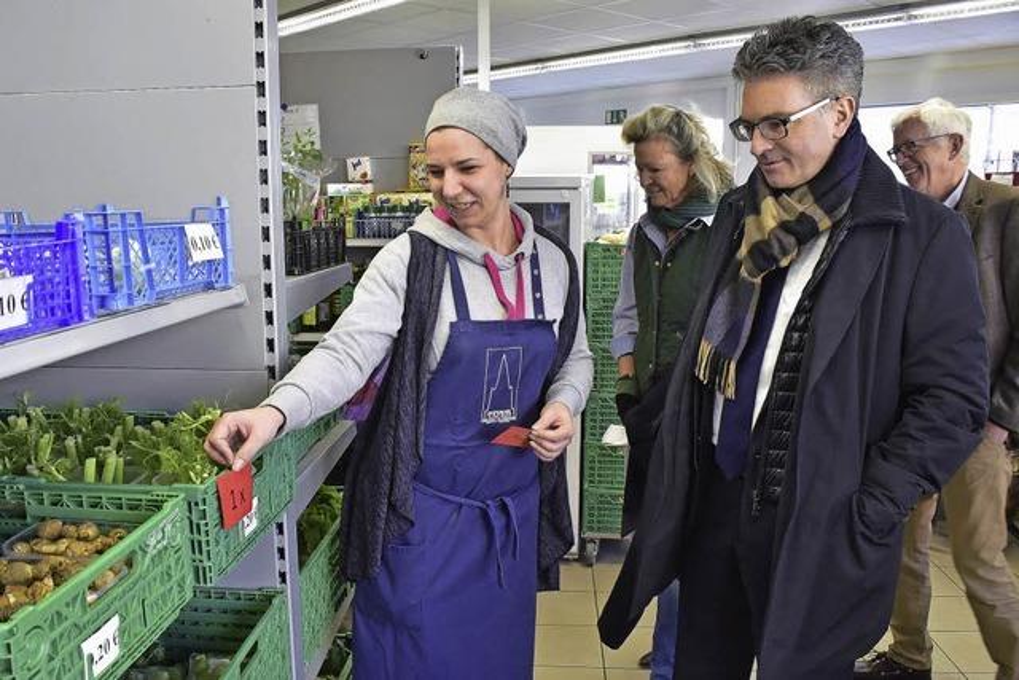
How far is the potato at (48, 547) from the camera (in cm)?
103.4
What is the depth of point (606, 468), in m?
3.98
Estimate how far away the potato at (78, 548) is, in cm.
102.8
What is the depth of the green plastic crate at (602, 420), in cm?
391.2
